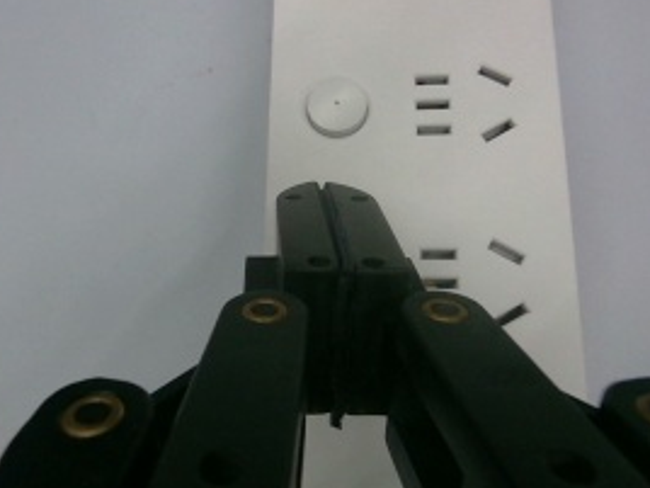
**Question:** The point at (134,467) from the round white button at (335,108), distance?
**Answer:** Estimated: 9.9 centimeters.

**Question:** The point at (134,467) is how far from the camera?
**Answer:** About 5.3 centimeters from the camera.

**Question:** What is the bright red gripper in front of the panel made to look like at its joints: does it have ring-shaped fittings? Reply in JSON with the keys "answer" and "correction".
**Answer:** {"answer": "Yes, it has brass-coloured rings at its joints", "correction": "The gripper is black, not bright red"}

**Question:** Of the round white button at (335,108) and the point at (445,375), which lies nearer to the camera?
**Answer:** Should be the point at (445,375).

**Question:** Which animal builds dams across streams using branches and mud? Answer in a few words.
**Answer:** The beaver

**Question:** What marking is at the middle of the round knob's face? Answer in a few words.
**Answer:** A tiny dark dot

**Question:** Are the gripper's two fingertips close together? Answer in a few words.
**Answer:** Yes, they are

